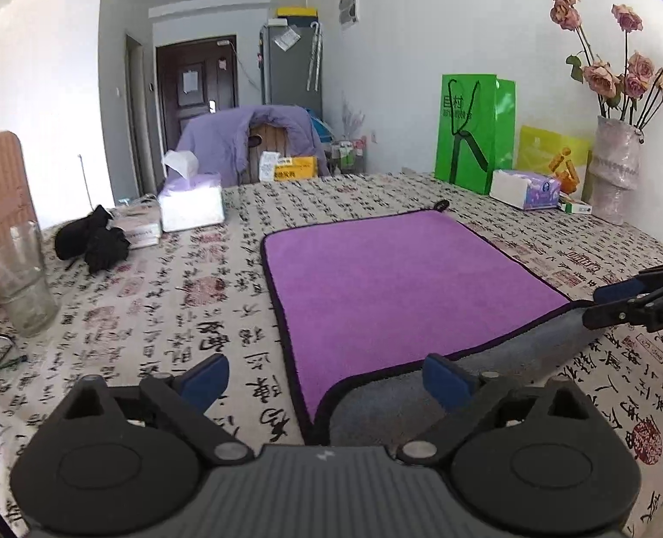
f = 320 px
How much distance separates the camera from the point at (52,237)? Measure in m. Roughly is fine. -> That's 0.48 meters.
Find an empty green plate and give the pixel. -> No empty green plate in view, so I can't say.
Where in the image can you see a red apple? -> I don't see the red apple anywhere in the frame.
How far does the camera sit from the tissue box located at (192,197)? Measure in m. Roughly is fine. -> Estimated at 0.44 meters.
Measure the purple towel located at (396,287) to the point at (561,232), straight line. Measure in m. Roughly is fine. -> About 0.38 meters apart.
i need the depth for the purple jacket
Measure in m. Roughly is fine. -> The camera is 0.97 meters from the purple jacket.
